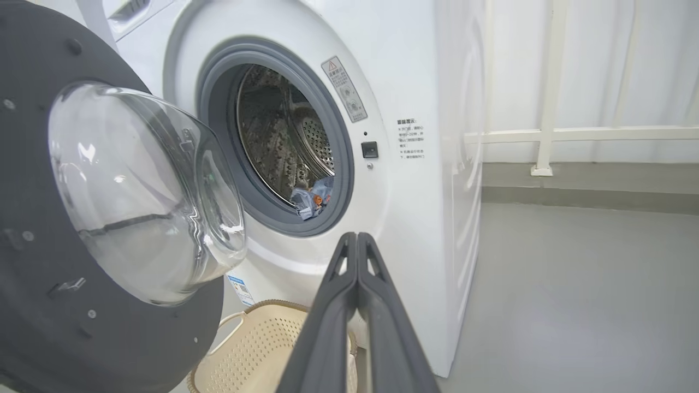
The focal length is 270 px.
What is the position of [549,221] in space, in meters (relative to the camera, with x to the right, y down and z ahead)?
(0.611, 0.087, 0.814)

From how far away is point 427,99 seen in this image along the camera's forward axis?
0.27 m

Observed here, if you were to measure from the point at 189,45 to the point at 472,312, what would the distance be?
71.4 cm

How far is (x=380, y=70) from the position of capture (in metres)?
0.28

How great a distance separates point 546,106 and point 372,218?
2.748 ft

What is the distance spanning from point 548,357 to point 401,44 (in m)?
0.56

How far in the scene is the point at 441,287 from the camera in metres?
0.36

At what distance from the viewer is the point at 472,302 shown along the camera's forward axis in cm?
60.2

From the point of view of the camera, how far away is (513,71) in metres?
0.89

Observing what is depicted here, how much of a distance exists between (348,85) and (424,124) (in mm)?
104

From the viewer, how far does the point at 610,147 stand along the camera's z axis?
2.869 feet

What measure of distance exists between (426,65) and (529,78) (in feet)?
2.78

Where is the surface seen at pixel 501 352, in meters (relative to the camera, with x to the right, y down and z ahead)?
(0.277, 0.292, 0.482)

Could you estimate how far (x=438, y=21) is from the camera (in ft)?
0.81

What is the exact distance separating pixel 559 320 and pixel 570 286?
10.9cm

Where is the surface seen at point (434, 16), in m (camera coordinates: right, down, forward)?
(0.076, -0.159, 0.239)

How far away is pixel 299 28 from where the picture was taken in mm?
302

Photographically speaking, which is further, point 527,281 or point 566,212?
point 566,212

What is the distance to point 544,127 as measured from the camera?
903 mm

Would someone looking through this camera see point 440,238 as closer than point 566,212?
Yes

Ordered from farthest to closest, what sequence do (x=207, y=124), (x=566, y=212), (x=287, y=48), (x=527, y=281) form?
1. (x=566, y=212)
2. (x=527, y=281)
3. (x=207, y=124)
4. (x=287, y=48)

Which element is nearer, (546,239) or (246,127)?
(246,127)

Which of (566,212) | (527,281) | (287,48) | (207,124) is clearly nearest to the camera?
(287,48)
